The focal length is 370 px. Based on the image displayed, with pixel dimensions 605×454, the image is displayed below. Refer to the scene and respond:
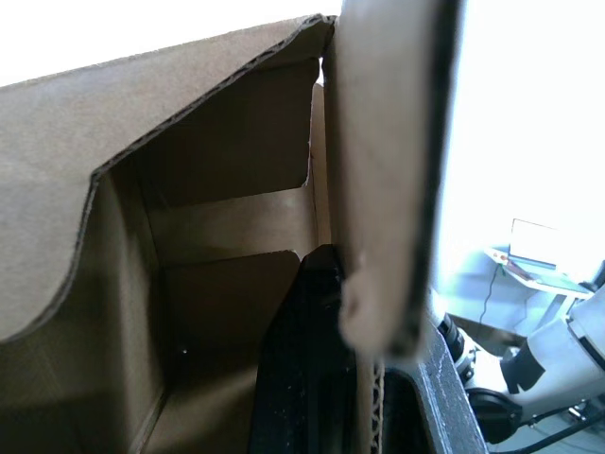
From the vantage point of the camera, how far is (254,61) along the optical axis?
55 millimetres

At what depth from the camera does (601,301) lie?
300mm

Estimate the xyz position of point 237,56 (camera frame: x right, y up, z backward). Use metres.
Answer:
(-0.010, 0.025, -0.054)

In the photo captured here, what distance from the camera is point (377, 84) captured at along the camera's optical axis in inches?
2.26

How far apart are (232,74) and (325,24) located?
2.9 centimetres

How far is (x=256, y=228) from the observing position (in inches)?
6.76

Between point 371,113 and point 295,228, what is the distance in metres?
0.12

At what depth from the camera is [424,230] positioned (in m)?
0.05

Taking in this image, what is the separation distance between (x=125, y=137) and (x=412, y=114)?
0.04m

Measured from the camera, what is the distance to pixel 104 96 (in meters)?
0.05

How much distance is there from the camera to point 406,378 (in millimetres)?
62

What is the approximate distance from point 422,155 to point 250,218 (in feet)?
0.42

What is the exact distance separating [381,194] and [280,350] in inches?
1.27

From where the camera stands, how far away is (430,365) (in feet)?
0.21

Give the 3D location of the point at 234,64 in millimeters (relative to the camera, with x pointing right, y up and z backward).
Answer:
(-10, 23, -54)

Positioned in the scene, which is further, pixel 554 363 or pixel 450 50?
pixel 554 363

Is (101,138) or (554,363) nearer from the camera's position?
(101,138)

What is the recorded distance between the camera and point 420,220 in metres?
0.05

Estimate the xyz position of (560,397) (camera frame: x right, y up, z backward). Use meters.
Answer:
(0.223, -0.149, -0.318)
